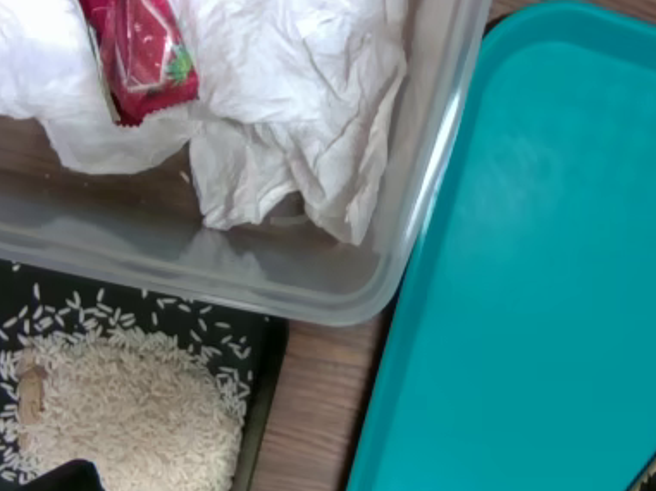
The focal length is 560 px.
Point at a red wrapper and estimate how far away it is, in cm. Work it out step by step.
Pixel: (148, 69)
Edges: (99, 55), (178, 30)
Size in the image = sqrt((178 - 99)^2 + (55 - 30)^2) = 83 px
True size ≈ 3.2 cm
Depth = focal length * true size / size in the image = 560 * 3.2 / 83 = 21.6 cm
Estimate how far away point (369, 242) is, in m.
0.21
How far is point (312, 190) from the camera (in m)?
0.24
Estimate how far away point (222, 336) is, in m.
0.28
